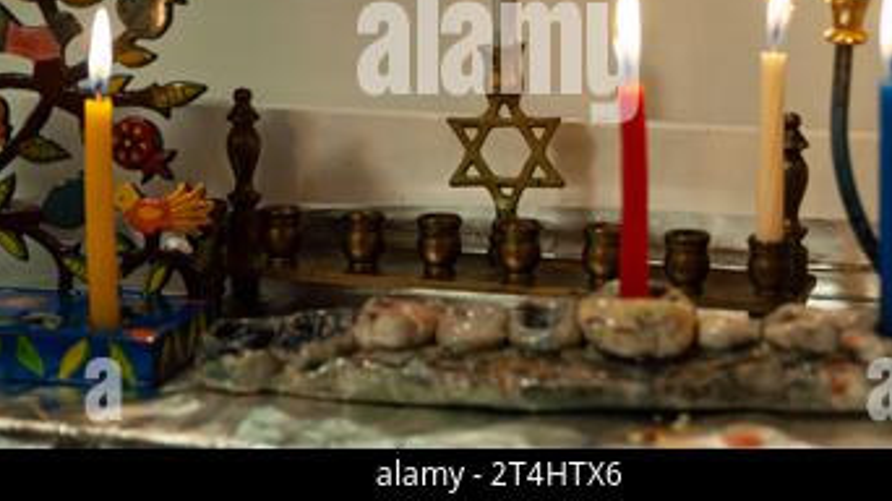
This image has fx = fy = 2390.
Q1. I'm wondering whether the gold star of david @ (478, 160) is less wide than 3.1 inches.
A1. yes

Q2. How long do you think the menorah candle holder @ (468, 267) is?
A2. 8.6 inches

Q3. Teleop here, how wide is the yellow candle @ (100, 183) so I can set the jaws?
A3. 0.4 inches

